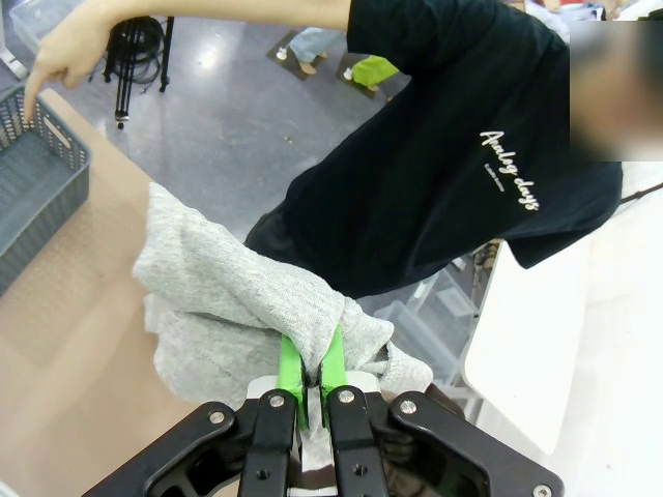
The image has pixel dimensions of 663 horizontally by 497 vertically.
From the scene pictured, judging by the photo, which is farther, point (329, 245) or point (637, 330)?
point (637, 330)

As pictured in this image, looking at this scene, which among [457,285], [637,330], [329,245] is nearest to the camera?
[329,245]

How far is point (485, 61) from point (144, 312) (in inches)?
24.23

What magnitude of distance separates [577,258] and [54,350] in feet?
5.816

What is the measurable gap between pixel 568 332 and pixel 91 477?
148.8 cm

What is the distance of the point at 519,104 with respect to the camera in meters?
0.399

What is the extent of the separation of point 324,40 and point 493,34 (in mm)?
1712

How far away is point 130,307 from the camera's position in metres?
0.549

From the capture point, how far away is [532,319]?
1095 millimetres

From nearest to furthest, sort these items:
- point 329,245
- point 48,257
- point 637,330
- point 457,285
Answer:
1. point 48,257
2. point 329,245
3. point 637,330
4. point 457,285

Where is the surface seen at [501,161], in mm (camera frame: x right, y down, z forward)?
(223, -127, 446)

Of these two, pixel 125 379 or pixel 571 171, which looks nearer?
pixel 571 171

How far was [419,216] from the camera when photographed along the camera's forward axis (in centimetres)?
57.2

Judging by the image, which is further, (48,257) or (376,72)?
(376,72)

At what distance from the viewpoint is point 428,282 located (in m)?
1.941

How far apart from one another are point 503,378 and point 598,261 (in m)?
1.552

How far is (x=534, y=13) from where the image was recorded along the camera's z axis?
131.1 centimetres

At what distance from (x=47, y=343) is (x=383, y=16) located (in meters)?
0.657

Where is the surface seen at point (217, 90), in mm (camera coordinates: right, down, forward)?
(-582, -859, 1744)

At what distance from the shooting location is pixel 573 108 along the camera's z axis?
35.1 centimetres

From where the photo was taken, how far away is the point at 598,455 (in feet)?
3.842

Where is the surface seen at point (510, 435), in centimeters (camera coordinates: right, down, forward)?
(94.5, 93.3, 167.6)

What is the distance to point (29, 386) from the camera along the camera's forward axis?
42.7cm
